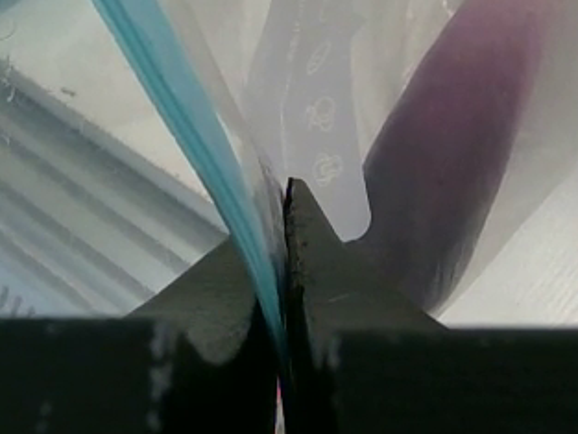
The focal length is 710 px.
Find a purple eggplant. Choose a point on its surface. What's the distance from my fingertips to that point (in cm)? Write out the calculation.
Where the fingertips would meet: at (267, 205), depth ≈ 14.9 cm
Purple eggplant: at (475, 72), depth ≈ 29.6 cm
Forward = object depth − fingertip depth = 29.6 − 14.9 = 14.7 cm
Right of the fingertips ≈ 8.6 cm
Down from the fingertips ≈ -3.9 cm
Straight-line distance = √(forward² + right² + down²) = √(14.7² + 8.6² + (-3.9)²) = 17.5 cm
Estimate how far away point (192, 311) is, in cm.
8.6
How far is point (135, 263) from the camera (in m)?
0.41
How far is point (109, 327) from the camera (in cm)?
3.4
